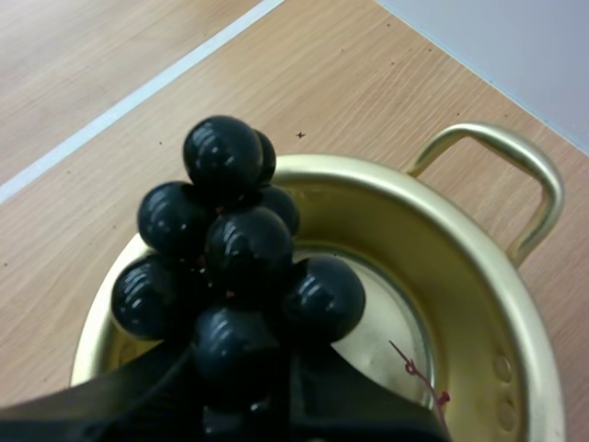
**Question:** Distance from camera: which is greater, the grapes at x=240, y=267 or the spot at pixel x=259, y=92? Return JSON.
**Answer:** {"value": "spot at pixel x=259, y=92"}

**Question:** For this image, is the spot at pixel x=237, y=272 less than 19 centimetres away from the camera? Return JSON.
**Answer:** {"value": true}

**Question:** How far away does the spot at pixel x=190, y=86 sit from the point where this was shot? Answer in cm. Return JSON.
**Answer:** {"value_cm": 25.9}

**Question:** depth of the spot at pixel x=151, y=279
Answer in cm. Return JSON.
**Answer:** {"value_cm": 8.9}

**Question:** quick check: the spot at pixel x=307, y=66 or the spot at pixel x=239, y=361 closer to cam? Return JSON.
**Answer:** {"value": "spot at pixel x=239, y=361"}

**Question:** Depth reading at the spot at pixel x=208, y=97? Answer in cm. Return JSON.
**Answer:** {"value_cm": 25.5}

